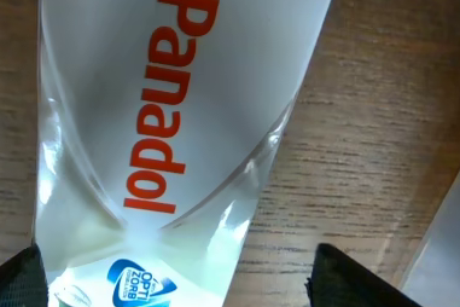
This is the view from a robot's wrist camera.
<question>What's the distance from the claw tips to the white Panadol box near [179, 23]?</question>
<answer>about 2.3in</answer>
